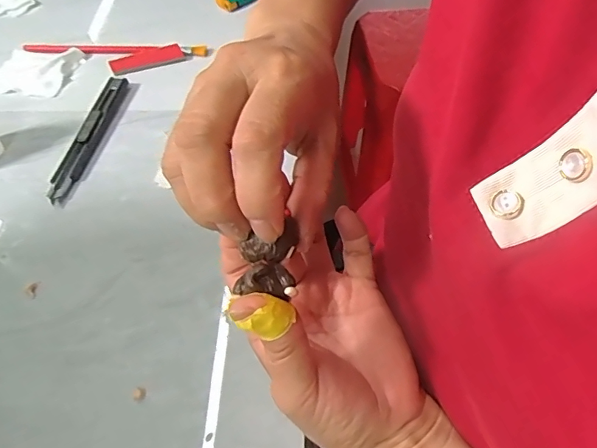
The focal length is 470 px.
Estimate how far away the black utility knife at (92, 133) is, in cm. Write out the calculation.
Edges: (124, 77), (51, 204)
Physical size parallel to the image plane: about 11.7 cm
Size in pixels = sqrt((124 - 51)^2 + (204 - 77)^2) = 146 px
Distance from the camera = focal length * physical size / size in pixels = 470 * 11.7 / 146 = 37.7 cm
